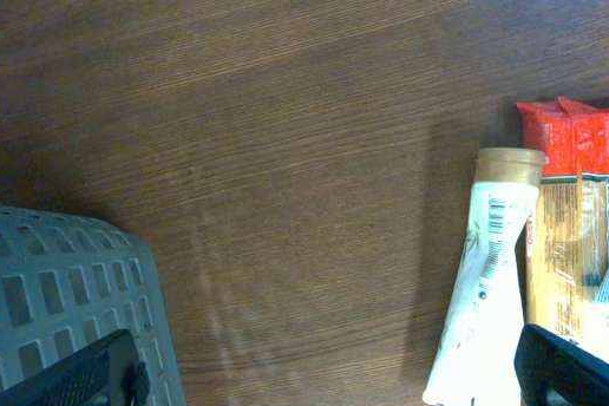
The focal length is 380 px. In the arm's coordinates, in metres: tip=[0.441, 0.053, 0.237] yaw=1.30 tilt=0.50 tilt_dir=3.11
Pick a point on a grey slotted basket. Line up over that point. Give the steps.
Grey slotted basket: pixel (53, 273)
Where the gripper would land: (364, 258)
Error right in the picture: about -0.175 m
Error up in the picture: about 0.001 m
Picture right, in the arm's axes = (cos(yaw), sin(yaw)) = (cos(1.30), sin(1.30)) = (0.267, 0.964)
Picture up, in the arm's axes = (-sin(yaw), cos(yaw)) = (-0.964, 0.267)
Move = error right * picture right + error up * picture up = -0.175 * (0.267, 0.964) + 0.001 * (-0.964, 0.267) = (-0.048, -0.168) m
New position = tip + move = (0.441, 0.053) + (-0.048, -0.168) = (0.393, -0.115) m
Distance to move = sqrt((-0.048)^2 + (-0.168)^2) = 0.175 m
Already lined up (within 0.02 m)? 0.175 >= 0.02, so no
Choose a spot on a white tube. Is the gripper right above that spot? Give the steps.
White tube: pixel (473, 385)
Where the gripper would land: (364, 258)
Error right in the picture: about 0.090 m
Error up in the picture: about -0.100 m
Picture right, in the arm's axes = (cos(yaw), sin(yaw)) = (cos(1.30), sin(1.30)) = (0.267, 0.964)
Picture up, in the arm's axes = (-sin(yaw), cos(yaw)) = (-0.964, 0.267)
Move = error right * picture right + error up * picture up = 0.090 * (0.267, 0.964) + (-0.100) * (-0.964, 0.267) = (0.120, 0.060) m
New position = tip + move = (0.441, 0.053) + (0.120, 0.060) = (0.561, 0.113) m
Distance to move = sqrt(0.120^2 + 0.060^2) = 0.134 m
Lined up (within 0.02 m)? 0.134 >= 0.02, so no
